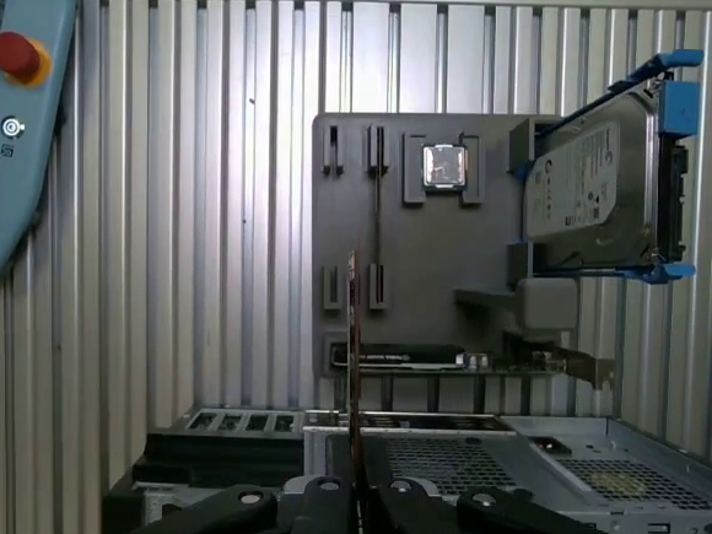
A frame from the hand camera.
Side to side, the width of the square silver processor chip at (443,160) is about 3.4 centimetres.
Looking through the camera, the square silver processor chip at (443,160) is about 38.1 centimetres away.
